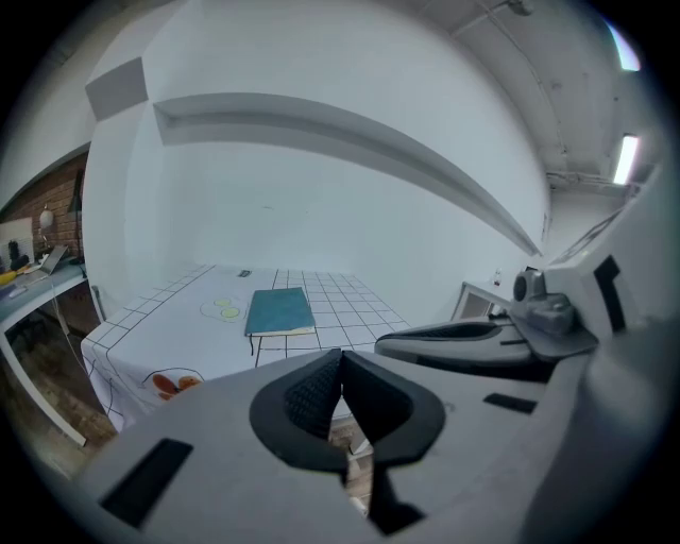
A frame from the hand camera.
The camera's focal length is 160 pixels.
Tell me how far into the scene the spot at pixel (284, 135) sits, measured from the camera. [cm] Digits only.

57.0

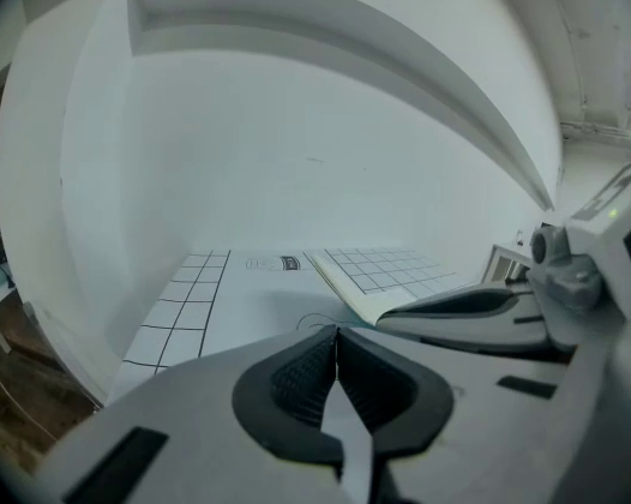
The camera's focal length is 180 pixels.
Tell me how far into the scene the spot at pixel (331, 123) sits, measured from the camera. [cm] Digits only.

46.1

